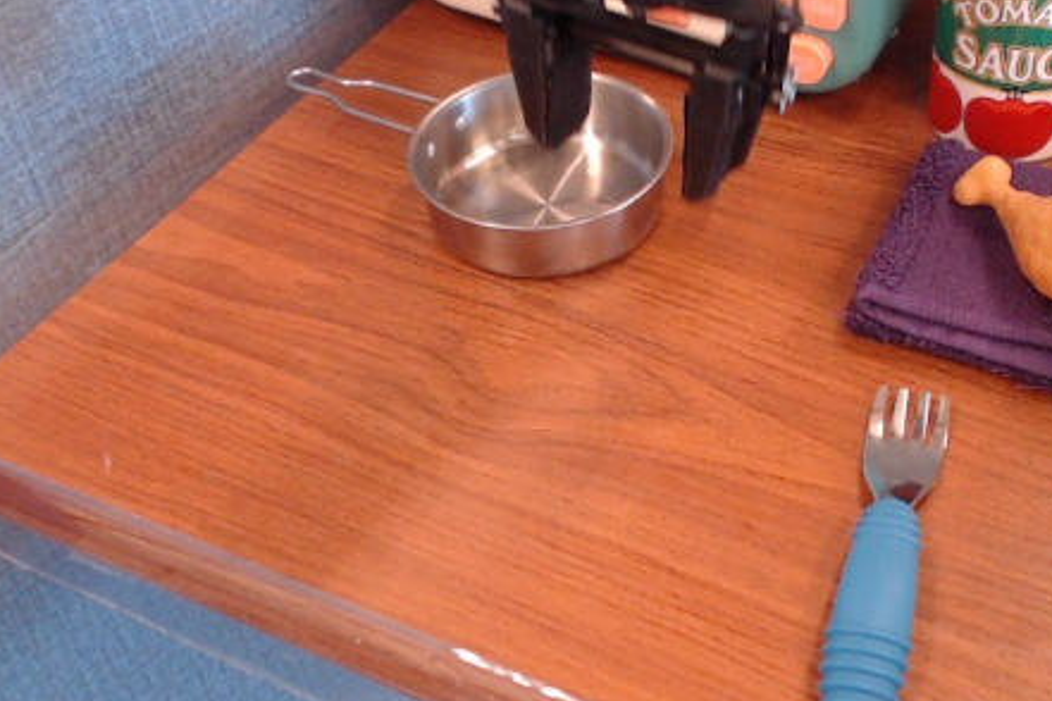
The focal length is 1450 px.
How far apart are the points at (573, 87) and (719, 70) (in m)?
0.073
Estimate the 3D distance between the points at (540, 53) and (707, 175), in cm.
6.5
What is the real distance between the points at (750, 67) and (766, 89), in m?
0.008
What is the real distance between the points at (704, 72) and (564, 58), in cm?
6.4
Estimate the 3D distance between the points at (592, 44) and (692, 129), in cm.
4.4
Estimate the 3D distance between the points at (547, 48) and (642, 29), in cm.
3.3
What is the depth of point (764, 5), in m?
0.417
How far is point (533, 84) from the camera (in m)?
0.457
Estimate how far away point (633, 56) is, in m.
0.442
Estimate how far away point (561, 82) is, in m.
0.466
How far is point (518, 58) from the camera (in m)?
0.454
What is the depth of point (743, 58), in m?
0.421
